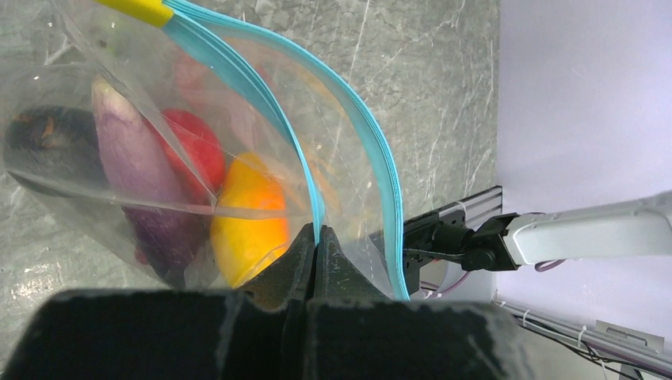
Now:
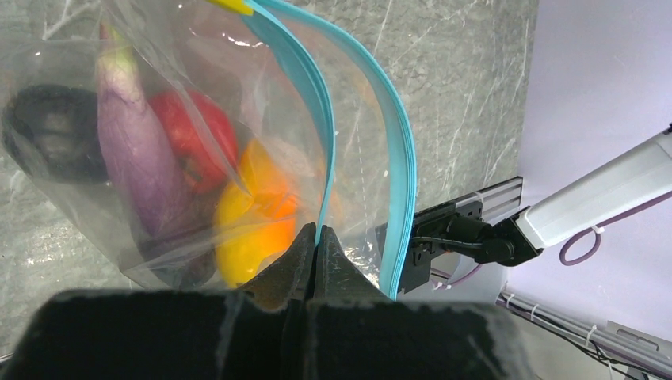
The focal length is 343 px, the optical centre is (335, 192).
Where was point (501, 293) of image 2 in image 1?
[492, 301]
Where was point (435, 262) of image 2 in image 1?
[423, 271]
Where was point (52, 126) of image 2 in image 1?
[54, 145]
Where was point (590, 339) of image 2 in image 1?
[582, 339]
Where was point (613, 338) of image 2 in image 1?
[603, 337]
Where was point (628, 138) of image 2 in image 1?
[593, 143]
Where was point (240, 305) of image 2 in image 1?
on the gripper
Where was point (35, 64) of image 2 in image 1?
[34, 87]
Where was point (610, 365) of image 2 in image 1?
[603, 364]
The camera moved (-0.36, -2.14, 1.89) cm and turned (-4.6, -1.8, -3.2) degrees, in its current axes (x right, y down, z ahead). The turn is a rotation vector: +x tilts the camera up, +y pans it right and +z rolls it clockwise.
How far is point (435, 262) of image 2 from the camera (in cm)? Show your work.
Same point in image 1: (423, 271)
Lens distortion: small
Without the rotation = (423, 271) rotated by (4.6, 1.8, 3.2) degrees = (429, 248)
Parallax in y = 248 − 262 = -14 px
Pixels from centre = 248 − 192 = 56 px
Depth = (focal length × move down − pixels from centre × move ahead) ÷ parallax = (343 × (-2.14) − 56 × 1.89) ÷ (-14) = (-734.02 − 105.84) ÷ (-14) = -839.86 ÷ (-14) = 60.0 cm
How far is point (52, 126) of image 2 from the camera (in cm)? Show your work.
Same point in image 1: (54, 145)
Lens distortion: small
Without the rotation = (54, 145) rotated by (4.6, 1.8, 3.2) degrees = (71, 103)
Parallax in y = 103 − 126 = -23 px
Pixels from centre = 103 − 192 = -89 px
Depth = (focal length × move down − pixels from centre × move ahead) ÷ parallax = (343 × (-2.14) − (-89) × 1.89) ÷ (-23) = (-734.02 − (-168.21)) ÷ (-23) = -565.81 ÷ (-23) = 24.6 cm
